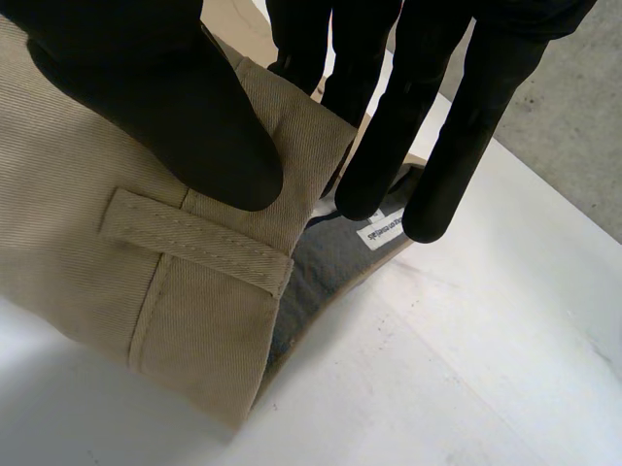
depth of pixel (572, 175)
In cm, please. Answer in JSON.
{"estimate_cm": 61.3}
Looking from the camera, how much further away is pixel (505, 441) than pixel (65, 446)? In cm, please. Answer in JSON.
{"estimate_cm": 7.8}
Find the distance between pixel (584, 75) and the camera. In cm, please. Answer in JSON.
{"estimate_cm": 56.4}
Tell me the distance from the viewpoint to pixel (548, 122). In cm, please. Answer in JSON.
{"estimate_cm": 60.8}
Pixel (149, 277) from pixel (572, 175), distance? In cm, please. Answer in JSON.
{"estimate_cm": 69.6}
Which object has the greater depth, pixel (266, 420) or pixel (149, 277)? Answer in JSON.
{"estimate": "pixel (266, 420)"}
